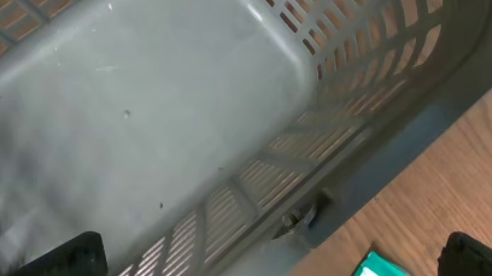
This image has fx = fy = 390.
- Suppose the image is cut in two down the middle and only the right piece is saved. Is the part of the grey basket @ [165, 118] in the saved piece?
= no
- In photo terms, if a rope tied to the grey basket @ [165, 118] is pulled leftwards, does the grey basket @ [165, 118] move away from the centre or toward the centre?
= away from the centre
